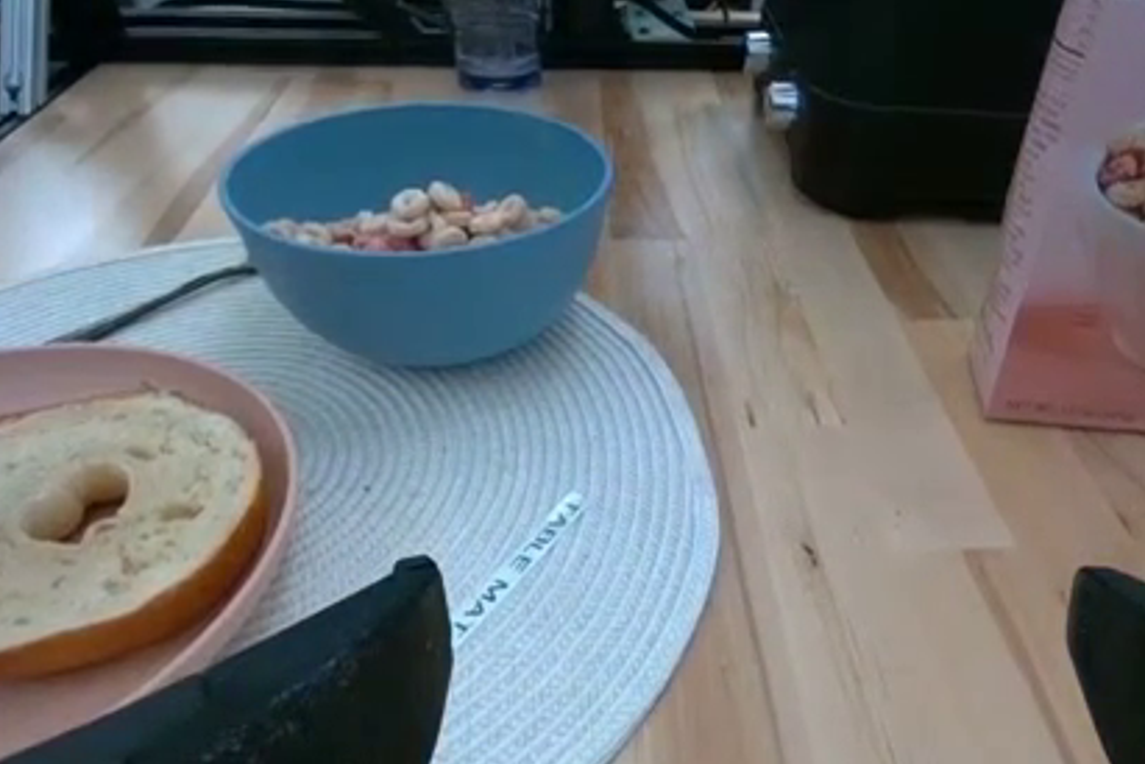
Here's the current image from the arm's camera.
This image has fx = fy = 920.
Relative to the camera, the bagel sits at a depth of 27.6 cm.
The breadth of the bowl at column 413, row 308 is about 12.7 cm.
